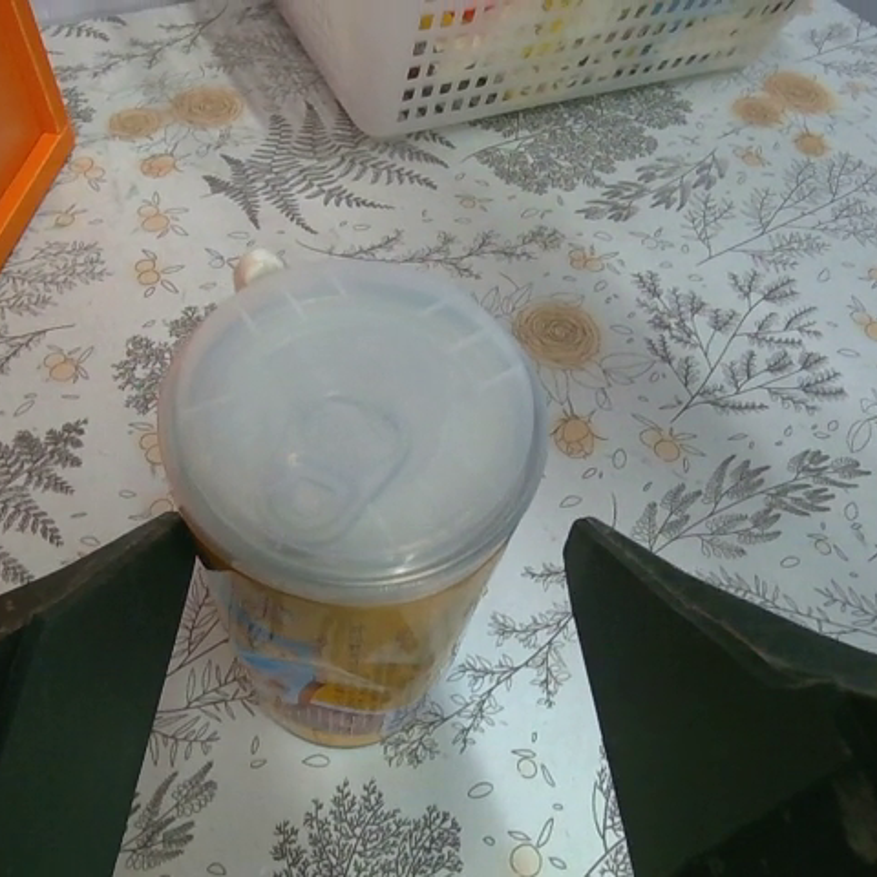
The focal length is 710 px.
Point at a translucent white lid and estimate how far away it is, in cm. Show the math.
Pixel: (355, 437)
Opposite edges: (159, 432), (545, 432)
Span in the image = 545 - 159 = 386 px
Actual span ≈ 6.2 cm
Distance = focal length · actual span / span in the image = 710 · 6.2 / 386 = 11.4 cm
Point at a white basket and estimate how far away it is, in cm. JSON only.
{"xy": [412, 64], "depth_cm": 33.3}
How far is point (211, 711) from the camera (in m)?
0.224
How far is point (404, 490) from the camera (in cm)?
10.9
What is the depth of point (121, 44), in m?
0.422
